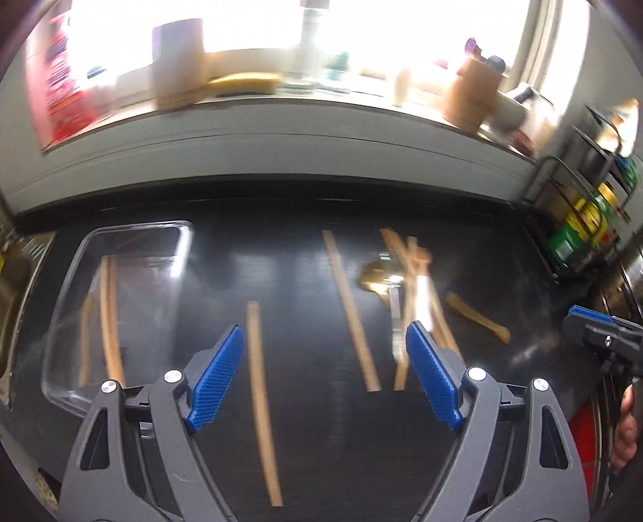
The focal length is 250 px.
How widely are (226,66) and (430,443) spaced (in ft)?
1.976

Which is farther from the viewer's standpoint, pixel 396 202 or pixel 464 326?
pixel 396 202

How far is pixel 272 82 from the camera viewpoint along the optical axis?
11.30 inches

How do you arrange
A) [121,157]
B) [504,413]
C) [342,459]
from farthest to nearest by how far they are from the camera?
[121,157] > [342,459] > [504,413]

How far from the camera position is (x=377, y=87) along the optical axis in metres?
0.361

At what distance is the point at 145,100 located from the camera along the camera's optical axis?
0.976ft

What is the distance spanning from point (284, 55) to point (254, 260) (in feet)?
1.087

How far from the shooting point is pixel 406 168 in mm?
416

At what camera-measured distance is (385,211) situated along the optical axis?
0.439m

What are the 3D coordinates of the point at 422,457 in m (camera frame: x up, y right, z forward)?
(-0.220, 0.113, 0.194)

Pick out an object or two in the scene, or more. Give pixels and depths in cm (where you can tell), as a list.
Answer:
- steel sink (10, 281)
- small wooden spoon (83, 345)
- clear plastic tray (183, 257)
- loose chopstick (261, 401): 22.2 cm

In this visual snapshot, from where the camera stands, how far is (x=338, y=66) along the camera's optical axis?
11.70 inches

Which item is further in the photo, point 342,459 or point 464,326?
point 464,326

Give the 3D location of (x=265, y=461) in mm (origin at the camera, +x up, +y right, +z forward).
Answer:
(-200, -56, 181)

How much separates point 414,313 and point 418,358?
22.5 centimetres

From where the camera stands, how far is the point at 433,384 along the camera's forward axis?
0.262 feet

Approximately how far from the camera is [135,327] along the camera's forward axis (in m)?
0.239

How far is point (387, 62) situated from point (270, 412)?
546mm
